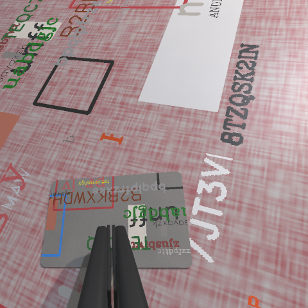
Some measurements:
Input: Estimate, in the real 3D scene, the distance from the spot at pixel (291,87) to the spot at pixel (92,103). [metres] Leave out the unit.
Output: 0.137
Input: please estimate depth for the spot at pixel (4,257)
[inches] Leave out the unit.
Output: 5.4
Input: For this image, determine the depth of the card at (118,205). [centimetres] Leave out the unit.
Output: 14.7
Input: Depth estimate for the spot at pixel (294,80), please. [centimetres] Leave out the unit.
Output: 18.1
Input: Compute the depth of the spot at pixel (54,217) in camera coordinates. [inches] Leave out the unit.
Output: 5.7
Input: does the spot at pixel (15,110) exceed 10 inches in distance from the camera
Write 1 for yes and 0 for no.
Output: 0
